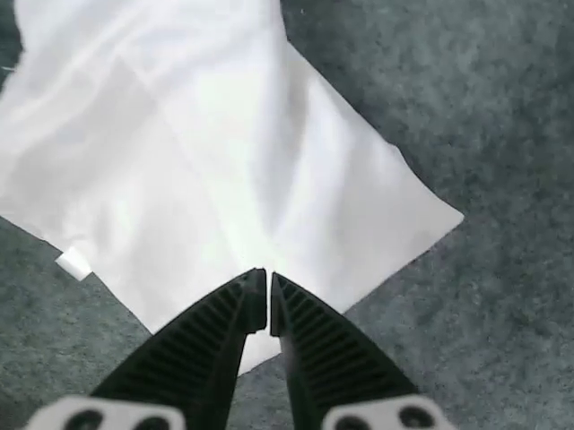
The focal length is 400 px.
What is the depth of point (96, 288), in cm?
21.3
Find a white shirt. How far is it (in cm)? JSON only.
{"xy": [207, 152], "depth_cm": 18.5}
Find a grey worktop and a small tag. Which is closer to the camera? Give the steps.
Grey worktop: pixel (489, 107), depth ~ 17.8 cm
Small tag: pixel (74, 263), depth ~ 20.7 cm
Compare the depths: 17.8 < 20.7
Answer: grey worktop
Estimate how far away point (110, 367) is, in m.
0.236
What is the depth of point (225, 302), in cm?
11.2
